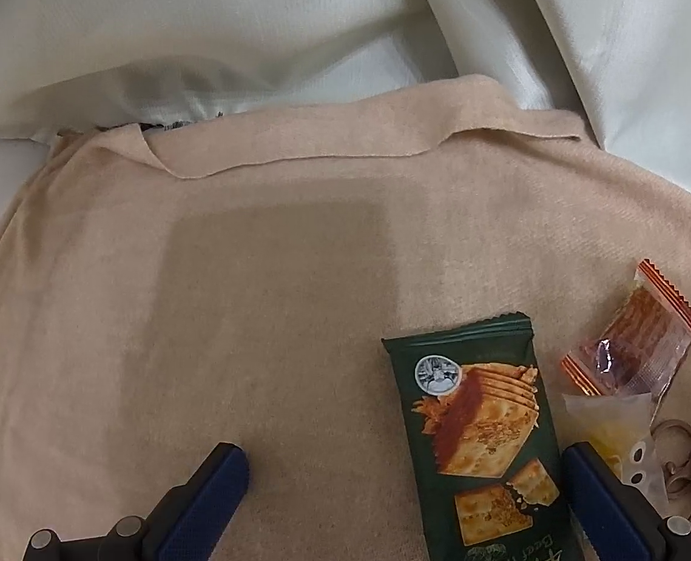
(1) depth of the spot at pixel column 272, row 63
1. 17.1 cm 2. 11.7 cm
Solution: 1.
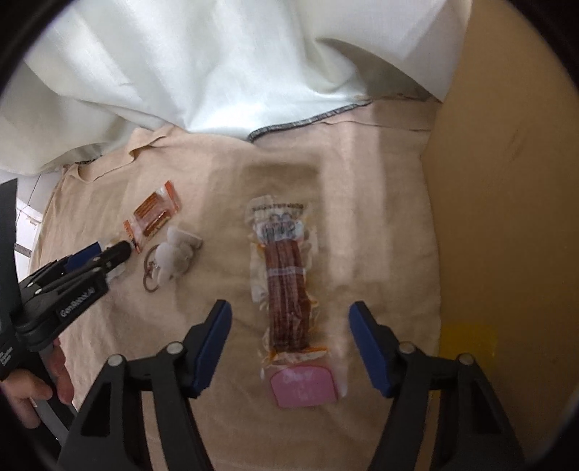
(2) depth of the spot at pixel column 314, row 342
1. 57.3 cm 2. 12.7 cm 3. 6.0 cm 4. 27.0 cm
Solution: 2.
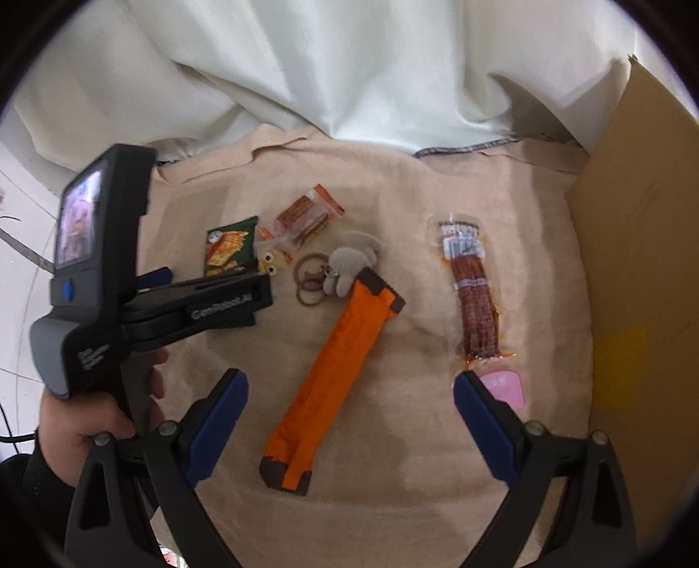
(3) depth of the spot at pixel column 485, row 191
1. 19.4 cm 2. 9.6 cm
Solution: 1.
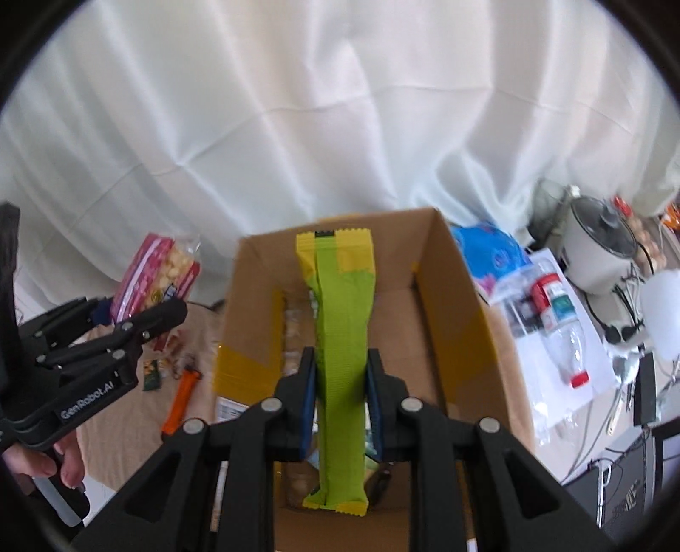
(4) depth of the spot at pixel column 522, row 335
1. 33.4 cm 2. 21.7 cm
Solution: 1.
